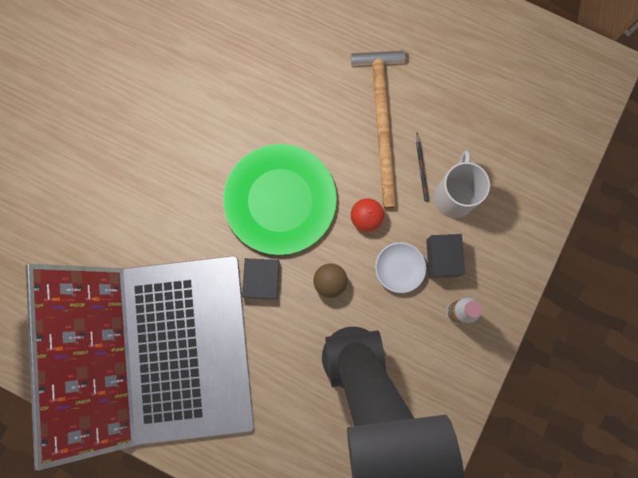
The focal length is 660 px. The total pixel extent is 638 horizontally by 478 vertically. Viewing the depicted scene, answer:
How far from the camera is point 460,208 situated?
1.23m

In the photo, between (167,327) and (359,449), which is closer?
(359,449)

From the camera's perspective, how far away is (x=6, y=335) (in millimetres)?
1275

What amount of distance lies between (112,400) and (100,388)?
35 mm

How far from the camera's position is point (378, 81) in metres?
1.34

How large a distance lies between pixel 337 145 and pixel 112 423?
2.253 ft

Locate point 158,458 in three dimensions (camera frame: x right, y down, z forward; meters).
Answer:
(-0.304, 0.416, 1.242)

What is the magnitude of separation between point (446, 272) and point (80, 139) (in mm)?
780

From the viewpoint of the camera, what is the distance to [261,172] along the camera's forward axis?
1325mm

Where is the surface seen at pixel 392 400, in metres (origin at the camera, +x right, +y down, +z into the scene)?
(0.085, 0.186, 0.757)

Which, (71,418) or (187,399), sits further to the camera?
(187,399)

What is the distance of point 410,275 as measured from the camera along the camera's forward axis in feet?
4.25

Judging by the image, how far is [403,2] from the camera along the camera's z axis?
4.566 ft

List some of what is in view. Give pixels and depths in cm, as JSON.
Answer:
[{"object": "bowl", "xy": [400, 267], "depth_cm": 129.9}, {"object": "block", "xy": [445, 256], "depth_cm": 125.1}, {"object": "pen", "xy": [422, 169], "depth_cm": 132.5}, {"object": "ball", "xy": [330, 280], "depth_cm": 123.1}]

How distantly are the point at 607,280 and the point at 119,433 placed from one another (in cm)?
141.5

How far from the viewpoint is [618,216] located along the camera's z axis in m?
1.94

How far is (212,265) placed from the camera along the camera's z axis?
4.226 ft
